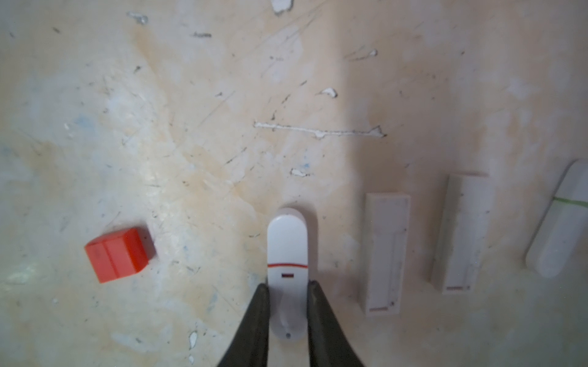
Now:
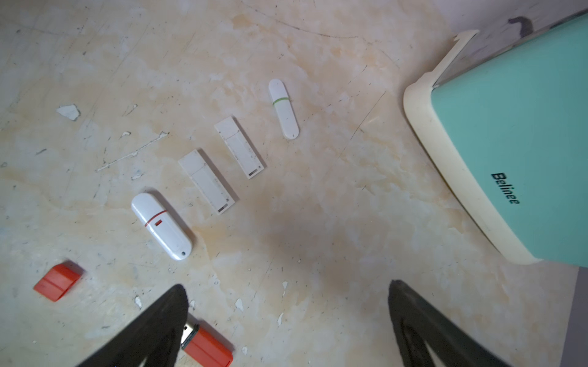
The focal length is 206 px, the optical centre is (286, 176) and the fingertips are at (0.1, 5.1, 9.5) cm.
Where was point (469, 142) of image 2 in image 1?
out of view
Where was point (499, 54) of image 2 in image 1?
out of view
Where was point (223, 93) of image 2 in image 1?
[505, 125]
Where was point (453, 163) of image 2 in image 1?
out of view
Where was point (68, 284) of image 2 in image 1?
[126, 270]
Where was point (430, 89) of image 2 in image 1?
out of view
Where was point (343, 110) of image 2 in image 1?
out of view
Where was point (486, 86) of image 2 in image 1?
out of view
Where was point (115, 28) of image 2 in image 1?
out of view
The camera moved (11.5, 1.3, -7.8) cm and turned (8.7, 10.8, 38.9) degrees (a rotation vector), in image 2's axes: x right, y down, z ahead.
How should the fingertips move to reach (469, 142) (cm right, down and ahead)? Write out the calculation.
Same point in image 1: out of view, so can't triangulate
Depth: about 22.7 cm
Right of the camera: about 20.2 cm
Down from the camera: about -3.5 cm
From the fingertips = (right, down, depth) - fingertips = (20.2, -3.5, 22.7) - (0.1, 5.1, 9.5) = (20.1, -8.6, 13.2) cm
Between the fingers? no
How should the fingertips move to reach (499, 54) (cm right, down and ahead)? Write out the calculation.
Same point in image 1: out of view, so can't triangulate
Depth: about 18.4 cm
Right of the camera: about 19.1 cm
Down from the camera: about -10.2 cm
From the fingertips = (right, down, depth) - fingertips = (19.1, -10.2, 18.4) - (0.1, 5.1, 9.5) = (19.0, -15.3, 8.9) cm
Between the fingers? no
